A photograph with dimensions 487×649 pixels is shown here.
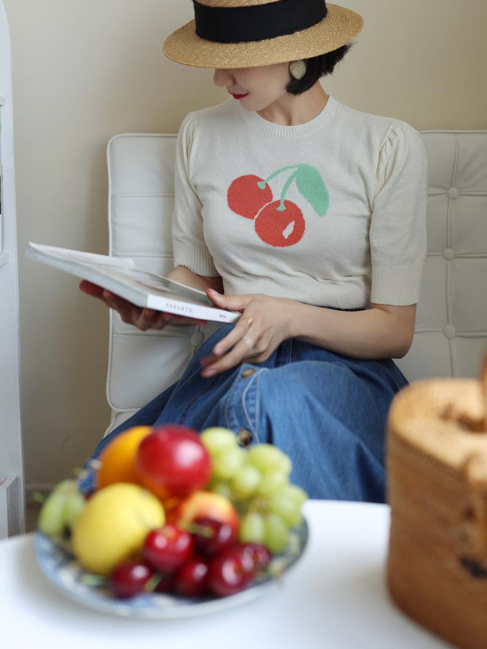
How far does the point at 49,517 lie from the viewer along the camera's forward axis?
0.61 metres

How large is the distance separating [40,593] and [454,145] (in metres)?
1.21

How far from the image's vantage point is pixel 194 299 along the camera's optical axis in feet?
3.91

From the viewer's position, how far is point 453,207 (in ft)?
4.96

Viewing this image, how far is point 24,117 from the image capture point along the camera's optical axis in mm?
1700

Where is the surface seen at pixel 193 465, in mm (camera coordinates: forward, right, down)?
(583, -38, 108)

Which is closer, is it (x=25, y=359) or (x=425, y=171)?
(x=425, y=171)

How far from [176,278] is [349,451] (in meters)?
0.59

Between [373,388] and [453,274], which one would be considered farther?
[453,274]

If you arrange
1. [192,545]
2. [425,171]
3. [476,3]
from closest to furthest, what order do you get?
[192,545] → [425,171] → [476,3]

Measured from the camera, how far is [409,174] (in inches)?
51.9

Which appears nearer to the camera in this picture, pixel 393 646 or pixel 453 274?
pixel 393 646

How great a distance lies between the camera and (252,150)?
1.40 meters

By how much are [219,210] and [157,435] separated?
87cm

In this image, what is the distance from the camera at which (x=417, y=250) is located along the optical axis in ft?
4.41

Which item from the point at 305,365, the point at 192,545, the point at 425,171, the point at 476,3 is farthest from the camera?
the point at 476,3

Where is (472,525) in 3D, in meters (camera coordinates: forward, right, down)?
(0.49, 0.15, 0.13)

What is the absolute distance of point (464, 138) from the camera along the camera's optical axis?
4.92ft

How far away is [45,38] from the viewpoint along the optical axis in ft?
5.41

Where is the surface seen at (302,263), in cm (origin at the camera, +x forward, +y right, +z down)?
(138, 11, -11)

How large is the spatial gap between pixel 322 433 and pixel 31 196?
3.42 ft

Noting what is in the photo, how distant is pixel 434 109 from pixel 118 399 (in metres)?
0.91

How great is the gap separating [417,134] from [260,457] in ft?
2.93
